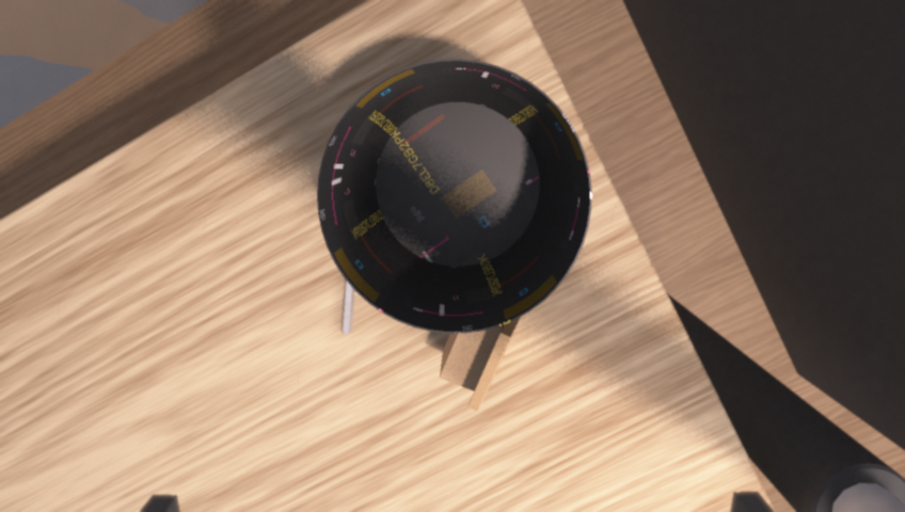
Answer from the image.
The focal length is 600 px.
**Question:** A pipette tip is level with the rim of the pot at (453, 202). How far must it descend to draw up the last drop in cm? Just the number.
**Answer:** 13

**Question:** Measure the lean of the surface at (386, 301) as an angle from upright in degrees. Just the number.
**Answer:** 1

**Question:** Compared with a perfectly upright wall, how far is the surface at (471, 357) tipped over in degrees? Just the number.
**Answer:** 90

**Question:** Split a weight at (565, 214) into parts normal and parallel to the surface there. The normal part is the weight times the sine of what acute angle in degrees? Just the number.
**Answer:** 6

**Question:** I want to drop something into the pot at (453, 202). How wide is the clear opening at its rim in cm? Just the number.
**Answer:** 17

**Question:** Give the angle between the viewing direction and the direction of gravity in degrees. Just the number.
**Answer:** 11

